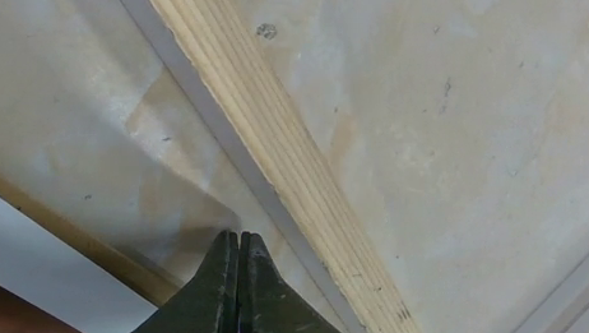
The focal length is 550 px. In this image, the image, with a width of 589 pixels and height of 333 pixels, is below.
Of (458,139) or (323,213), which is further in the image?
(458,139)

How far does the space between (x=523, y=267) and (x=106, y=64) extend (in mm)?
188

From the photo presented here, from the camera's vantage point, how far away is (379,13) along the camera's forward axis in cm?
15.4

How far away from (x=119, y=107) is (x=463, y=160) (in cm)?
11.9

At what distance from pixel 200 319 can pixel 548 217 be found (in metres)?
0.186

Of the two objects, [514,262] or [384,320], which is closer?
[384,320]

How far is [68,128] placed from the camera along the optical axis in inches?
4.62

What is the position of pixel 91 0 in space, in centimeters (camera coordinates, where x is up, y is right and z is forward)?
(3.5, -4.3, 11.2)

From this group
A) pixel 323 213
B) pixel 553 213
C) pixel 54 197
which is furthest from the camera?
pixel 553 213

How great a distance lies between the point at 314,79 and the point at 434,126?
5.1cm

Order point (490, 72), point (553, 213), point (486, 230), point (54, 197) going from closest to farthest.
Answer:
point (54, 197) < point (490, 72) < point (486, 230) < point (553, 213)

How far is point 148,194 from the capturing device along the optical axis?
0.133 meters

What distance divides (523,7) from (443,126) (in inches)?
1.82

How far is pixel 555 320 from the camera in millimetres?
257

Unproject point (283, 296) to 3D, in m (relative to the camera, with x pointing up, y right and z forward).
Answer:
(-0.023, -0.002, 0.099)

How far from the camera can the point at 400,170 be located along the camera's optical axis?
0.584 feet

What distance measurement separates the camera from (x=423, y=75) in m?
0.170

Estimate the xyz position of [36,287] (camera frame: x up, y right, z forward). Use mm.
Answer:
(-28, -60, 122)

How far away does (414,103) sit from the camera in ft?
0.564

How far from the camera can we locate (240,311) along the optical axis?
9.6cm

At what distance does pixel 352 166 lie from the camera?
166 mm

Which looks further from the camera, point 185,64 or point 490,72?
point 490,72

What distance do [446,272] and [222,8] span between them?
13.3 cm
